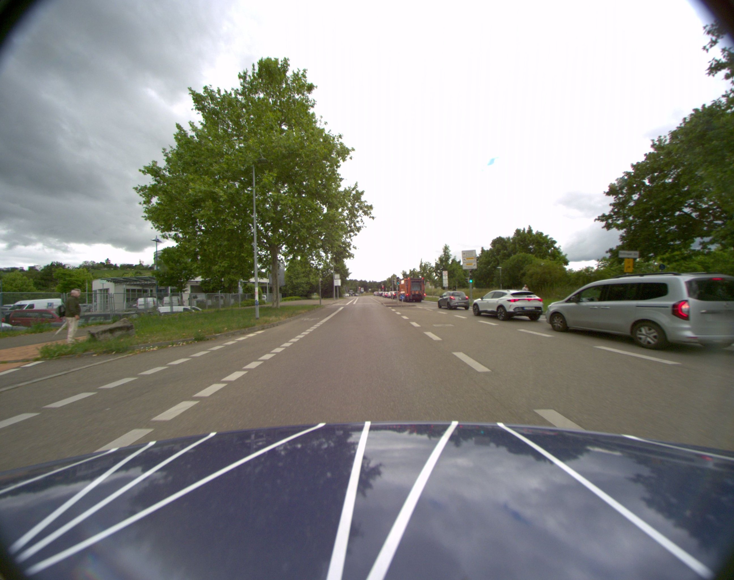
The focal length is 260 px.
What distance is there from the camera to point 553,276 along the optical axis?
27.0 meters

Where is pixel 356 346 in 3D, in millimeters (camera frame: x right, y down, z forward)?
(-357, 1604, 7728)

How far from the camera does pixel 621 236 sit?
18.6 meters

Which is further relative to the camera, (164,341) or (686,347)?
(164,341)

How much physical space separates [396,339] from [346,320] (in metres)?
6.27

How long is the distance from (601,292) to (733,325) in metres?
2.44

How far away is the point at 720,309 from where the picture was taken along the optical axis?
17.6 feet

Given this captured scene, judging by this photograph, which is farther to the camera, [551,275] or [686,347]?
[551,275]

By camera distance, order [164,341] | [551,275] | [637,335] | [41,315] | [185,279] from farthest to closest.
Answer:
[185,279] > [551,275] > [41,315] > [164,341] > [637,335]

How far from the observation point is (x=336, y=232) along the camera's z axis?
16.6 meters

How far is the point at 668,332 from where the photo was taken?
5746 millimetres

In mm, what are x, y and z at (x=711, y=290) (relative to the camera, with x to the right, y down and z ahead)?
(7507, -59, 5636)

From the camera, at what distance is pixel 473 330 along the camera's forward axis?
10487mm

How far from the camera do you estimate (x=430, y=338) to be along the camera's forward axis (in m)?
9.03

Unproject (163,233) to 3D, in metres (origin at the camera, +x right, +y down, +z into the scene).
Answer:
(-10.65, -3.06, 13.39)

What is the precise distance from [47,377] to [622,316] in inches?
535

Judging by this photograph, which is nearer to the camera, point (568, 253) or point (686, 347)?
point (686, 347)

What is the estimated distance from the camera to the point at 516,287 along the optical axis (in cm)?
3168

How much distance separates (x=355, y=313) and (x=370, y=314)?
1.18 meters

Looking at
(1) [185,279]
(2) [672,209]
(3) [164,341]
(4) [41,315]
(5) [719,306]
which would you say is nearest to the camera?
(5) [719,306]

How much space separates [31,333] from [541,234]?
45382 millimetres

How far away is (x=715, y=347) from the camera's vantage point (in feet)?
17.7

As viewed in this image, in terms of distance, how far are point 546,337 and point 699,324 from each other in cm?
363
